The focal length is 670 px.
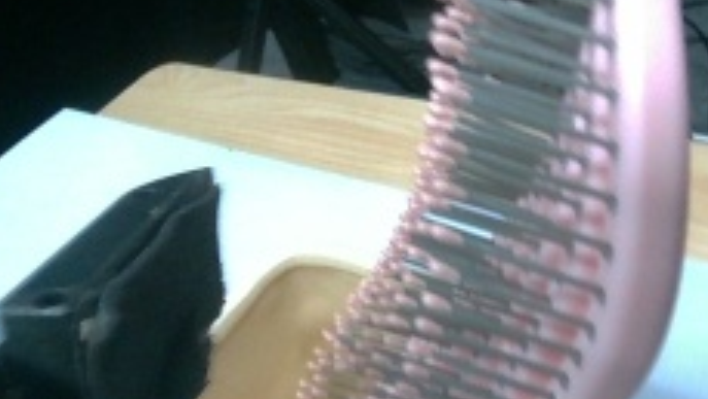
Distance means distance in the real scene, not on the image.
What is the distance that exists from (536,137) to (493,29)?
1.4 cm

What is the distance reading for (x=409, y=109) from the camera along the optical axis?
0.453 metres

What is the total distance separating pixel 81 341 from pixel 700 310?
256mm

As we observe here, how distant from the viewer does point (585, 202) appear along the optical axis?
0.231ft

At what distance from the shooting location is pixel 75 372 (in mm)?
68

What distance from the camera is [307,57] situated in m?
1.560

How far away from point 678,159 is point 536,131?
0.68 inches

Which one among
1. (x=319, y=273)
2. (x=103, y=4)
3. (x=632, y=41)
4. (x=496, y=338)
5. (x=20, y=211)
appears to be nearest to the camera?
(x=632, y=41)

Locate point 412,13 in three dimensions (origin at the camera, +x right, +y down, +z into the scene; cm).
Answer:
(14.0, -43.6, 155.9)

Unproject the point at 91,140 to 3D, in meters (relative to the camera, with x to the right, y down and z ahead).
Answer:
(-0.192, -0.044, 0.511)

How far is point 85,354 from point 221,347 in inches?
4.83

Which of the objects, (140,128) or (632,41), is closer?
(632,41)

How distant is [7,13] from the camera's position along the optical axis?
115.5 centimetres

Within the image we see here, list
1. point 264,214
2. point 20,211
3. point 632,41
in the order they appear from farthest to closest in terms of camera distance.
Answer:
point 20,211 > point 264,214 > point 632,41

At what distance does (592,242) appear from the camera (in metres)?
0.069

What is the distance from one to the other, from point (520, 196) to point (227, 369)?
132 millimetres

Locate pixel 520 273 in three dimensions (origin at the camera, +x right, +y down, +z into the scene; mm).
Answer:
(20, 9, 80)

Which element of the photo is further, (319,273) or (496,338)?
(319,273)

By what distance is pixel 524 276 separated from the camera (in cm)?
8.0

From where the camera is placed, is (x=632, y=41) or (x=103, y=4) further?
(x=103, y=4)

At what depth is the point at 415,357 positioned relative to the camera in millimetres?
95

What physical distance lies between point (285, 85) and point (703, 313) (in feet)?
1.164

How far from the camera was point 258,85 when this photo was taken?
53.8 centimetres
